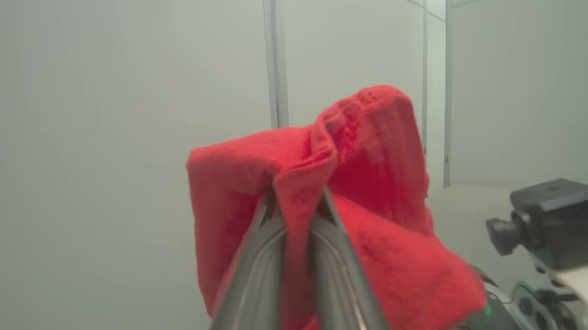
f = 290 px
Input: How far off is point [428, 34] from whoever took this picture? Round it.
Output: 142 cm or so.
Input: Which sits closer to the camera, point [525, 169] or point [156, 115], in this frame?
Output: Pretty sure it's point [156, 115].
Input: Judging from the image, how far is point [80, 155] from point [309, 59]? Round it.
Output: About 69 cm, straight-line.
